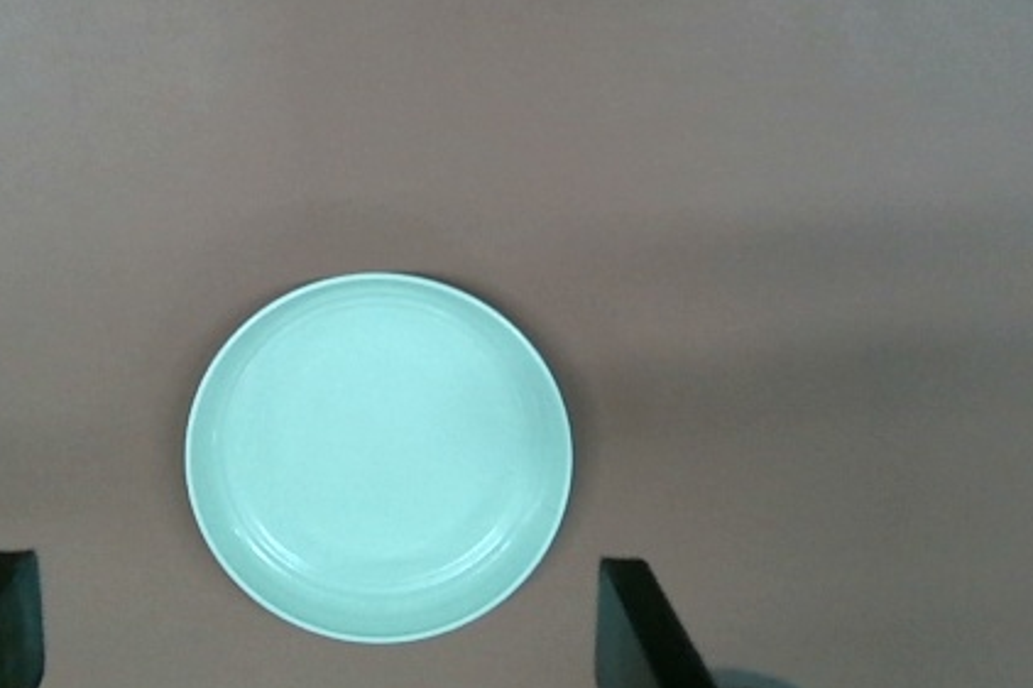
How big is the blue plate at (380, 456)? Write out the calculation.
Real span ≈ 19.8 cm
Edge pixels: (187, 459), (571, 459)
Span in the image = 571 - 187 = 384 px
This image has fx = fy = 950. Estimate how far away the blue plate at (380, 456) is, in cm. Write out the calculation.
Distance from the camera = focal length · real span / span in the image = 950 · 19.8 / 384 = 49.0 cm
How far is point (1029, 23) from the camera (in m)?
0.47
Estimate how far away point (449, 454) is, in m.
0.51
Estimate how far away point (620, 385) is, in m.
0.50
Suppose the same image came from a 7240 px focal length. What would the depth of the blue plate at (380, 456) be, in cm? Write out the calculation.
Distance from the camera = focal length · real span / span in the image = 7240 · 19.8 / 384 = 373.3 cm
